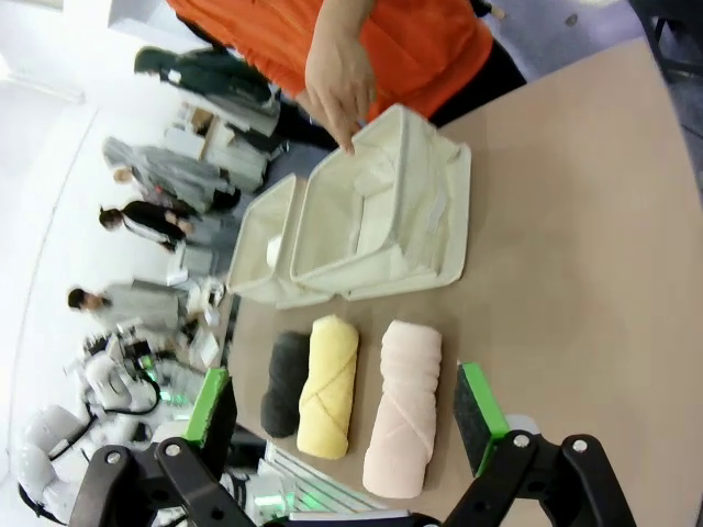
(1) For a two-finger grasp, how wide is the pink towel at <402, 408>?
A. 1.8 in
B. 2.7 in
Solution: B
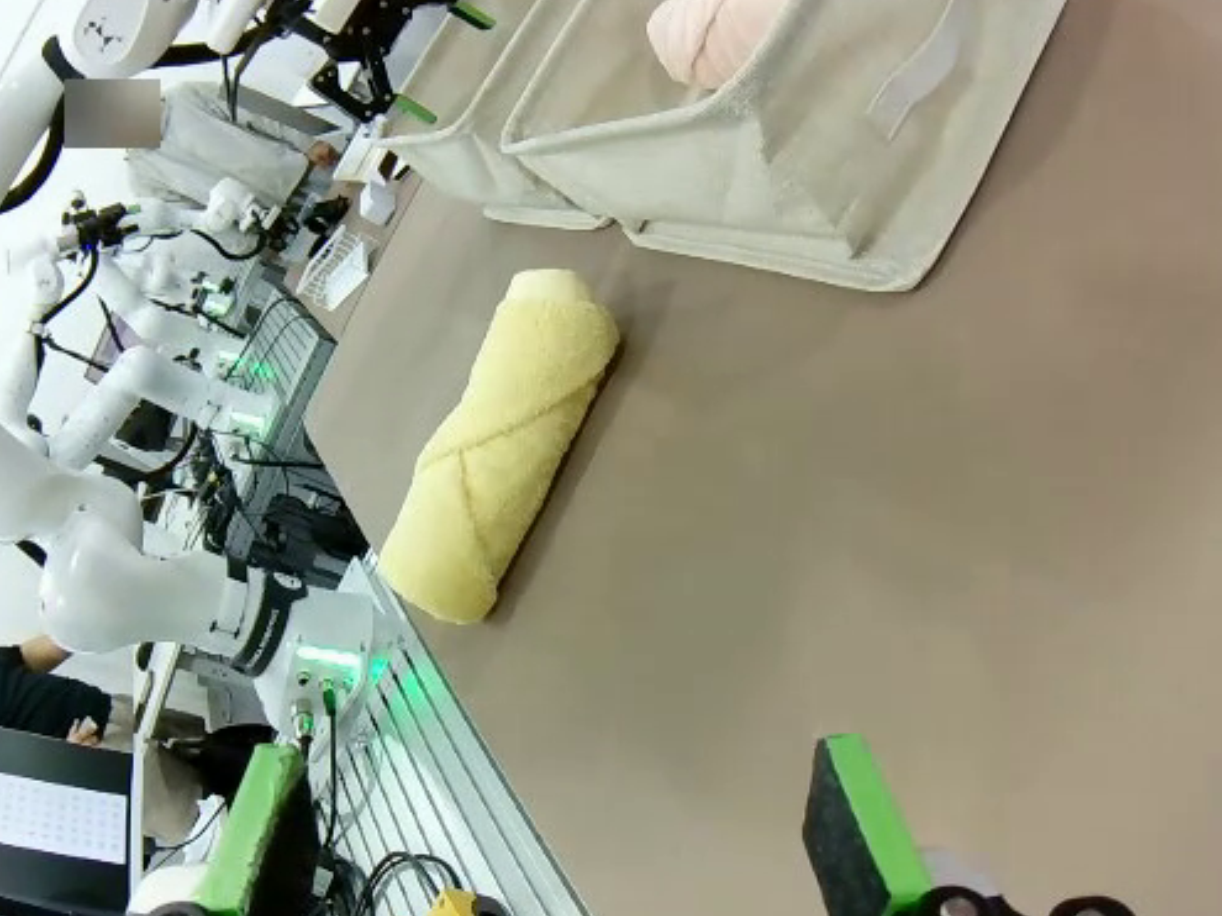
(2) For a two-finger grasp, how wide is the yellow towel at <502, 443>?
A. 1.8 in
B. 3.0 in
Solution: B
